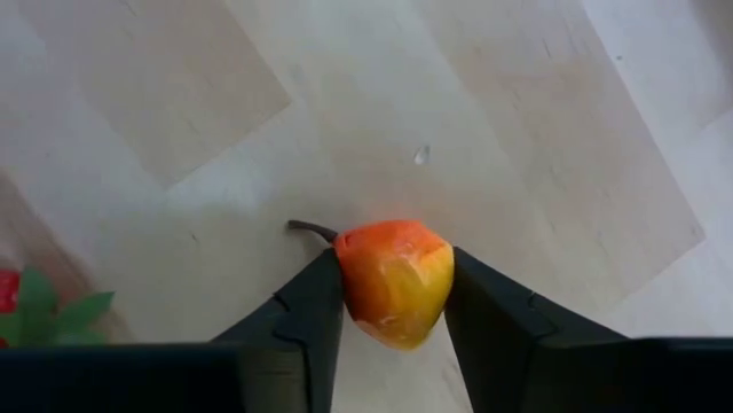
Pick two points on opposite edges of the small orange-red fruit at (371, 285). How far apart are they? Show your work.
Physical size ≈ 2.8 cm
Endpoints: (371, 224), (371, 335)
Size in the image = 335 − 224 = 111 px
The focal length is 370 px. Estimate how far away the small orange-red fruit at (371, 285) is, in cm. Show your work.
Distance = focal length × physical size ÷ size in the image = 370 × 2.8 ÷ 111 = 9.3 cm
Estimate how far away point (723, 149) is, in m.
0.124
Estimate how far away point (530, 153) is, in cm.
11.6
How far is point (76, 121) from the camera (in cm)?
9.9
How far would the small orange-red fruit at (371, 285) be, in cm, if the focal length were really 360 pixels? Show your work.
Distance = focal length × physical size ÷ size in the image = 360 × 2.8 ÷ 111 = 9.1 cm
